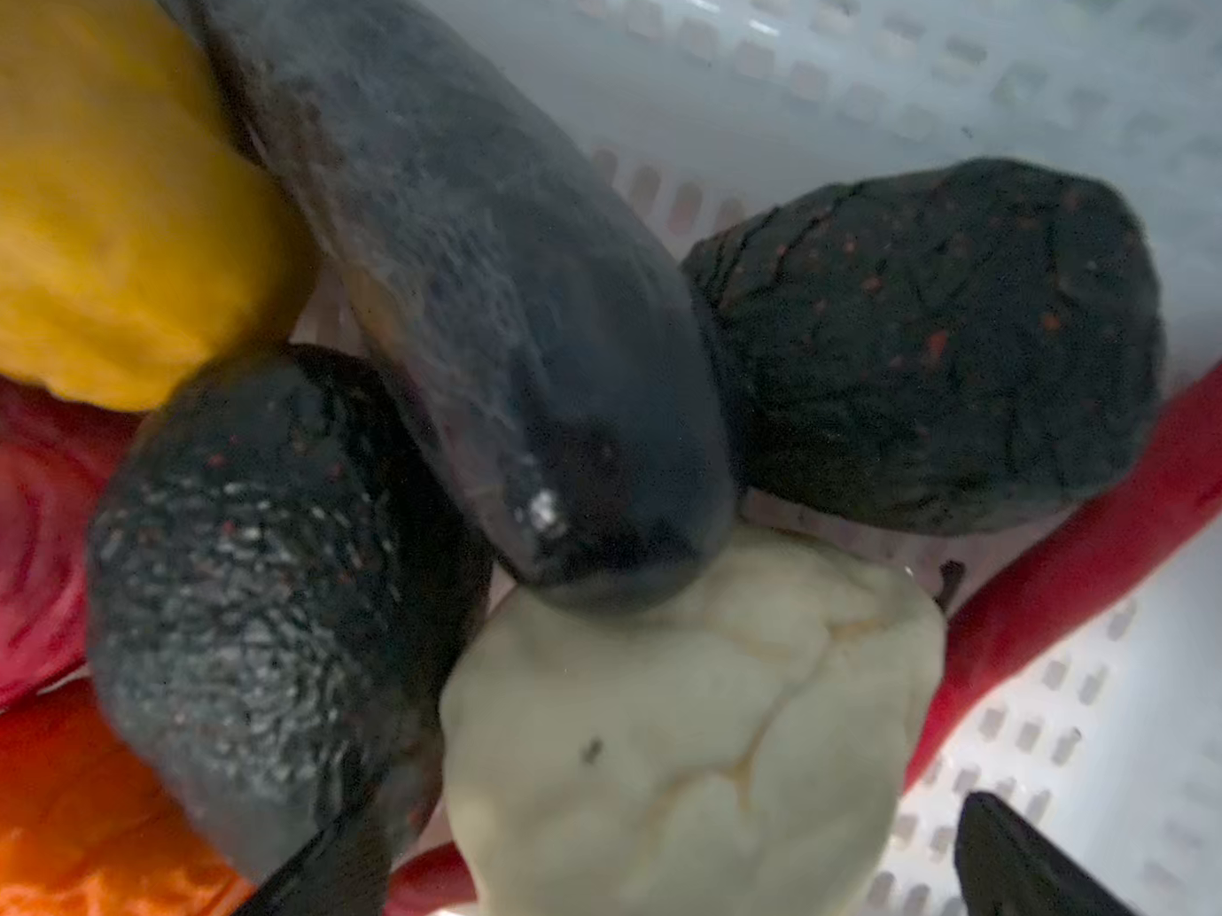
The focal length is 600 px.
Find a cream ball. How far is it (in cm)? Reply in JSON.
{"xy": [681, 761], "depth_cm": 7.8}
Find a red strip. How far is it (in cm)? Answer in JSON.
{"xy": [1132, 522], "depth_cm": 12.2}
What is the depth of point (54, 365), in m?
0.087
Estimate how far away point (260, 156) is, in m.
0.090
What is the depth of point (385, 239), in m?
0.071
